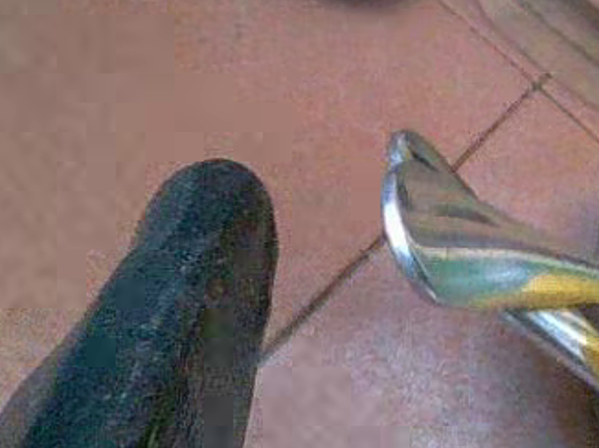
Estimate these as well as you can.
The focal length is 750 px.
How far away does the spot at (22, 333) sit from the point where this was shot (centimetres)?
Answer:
13.1 centimetres
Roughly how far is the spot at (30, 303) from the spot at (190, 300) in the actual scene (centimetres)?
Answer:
7.2 centimetres
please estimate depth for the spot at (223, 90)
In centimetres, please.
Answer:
18.1 centimetres
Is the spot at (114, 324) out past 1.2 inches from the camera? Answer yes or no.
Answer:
Yes
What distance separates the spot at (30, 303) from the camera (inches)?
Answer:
5.3 inches
